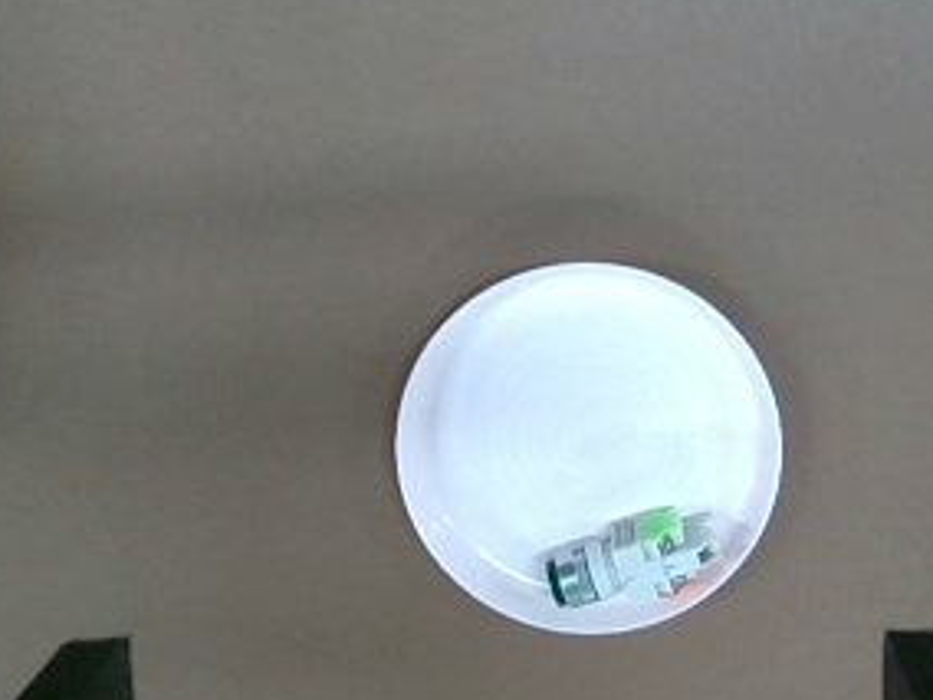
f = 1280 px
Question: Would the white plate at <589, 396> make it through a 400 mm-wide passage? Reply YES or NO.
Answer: YES.

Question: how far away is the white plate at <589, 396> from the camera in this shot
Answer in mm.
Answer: Approximately 618 mm.

